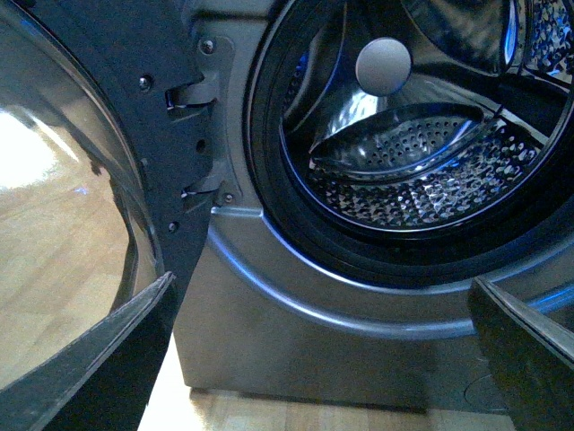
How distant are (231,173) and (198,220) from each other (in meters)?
0.060

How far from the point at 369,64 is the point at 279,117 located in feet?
1.537

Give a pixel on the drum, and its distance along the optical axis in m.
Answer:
[421, 171], 0.739 m

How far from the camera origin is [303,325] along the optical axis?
483mm

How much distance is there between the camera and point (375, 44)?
0.688 m

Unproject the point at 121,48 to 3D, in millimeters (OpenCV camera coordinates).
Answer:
(-101, -105, 217)

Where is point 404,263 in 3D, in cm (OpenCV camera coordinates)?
(15.2, 5.5, 45.8)

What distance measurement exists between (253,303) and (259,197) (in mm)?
155

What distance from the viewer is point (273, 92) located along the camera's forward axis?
1.061 ft

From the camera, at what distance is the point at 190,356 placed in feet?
1.785

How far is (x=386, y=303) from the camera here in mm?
453

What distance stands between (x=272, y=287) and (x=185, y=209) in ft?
0.562

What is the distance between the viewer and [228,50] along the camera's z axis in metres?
0.303

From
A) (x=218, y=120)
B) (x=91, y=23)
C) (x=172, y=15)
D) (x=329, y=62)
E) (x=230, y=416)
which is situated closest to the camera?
(x=91, y=23)

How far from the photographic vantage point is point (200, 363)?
554 millimetres

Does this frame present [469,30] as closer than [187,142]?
No

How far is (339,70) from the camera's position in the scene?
0.729 meters

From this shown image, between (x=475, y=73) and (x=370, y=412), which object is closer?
(x=370, y=412)
